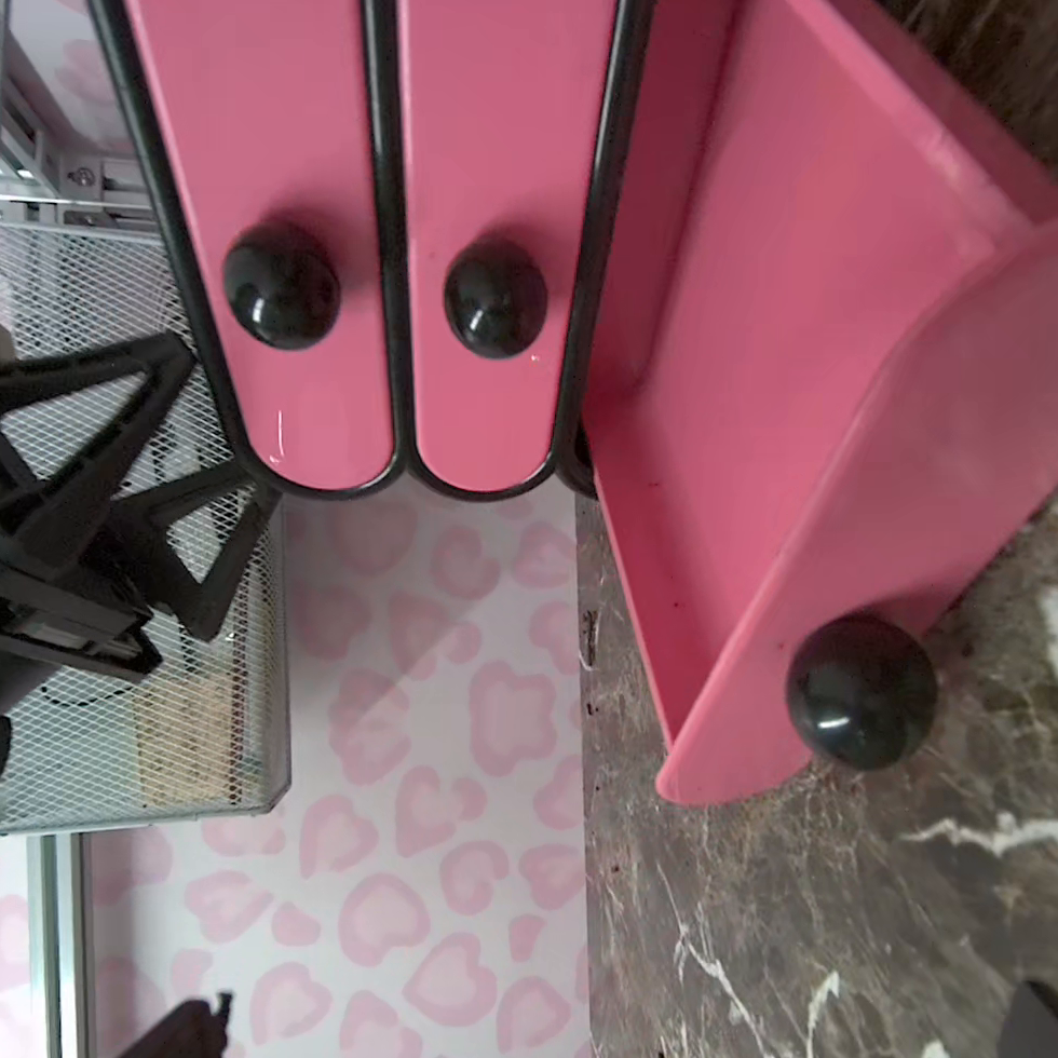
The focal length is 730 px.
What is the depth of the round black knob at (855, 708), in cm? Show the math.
True size ≈ 2.9 cm
Edge pixels: (833, 761), (892, 624)
Size in pixels = √((892 − 833)² + (761 − 624)²) = 149 px
Distance = focal length × true size / size in pixels = 730 × 2.9 / 149 = 14.2 cm
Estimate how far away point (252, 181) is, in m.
0.189
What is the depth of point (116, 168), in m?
0.516
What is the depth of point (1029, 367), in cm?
10.6
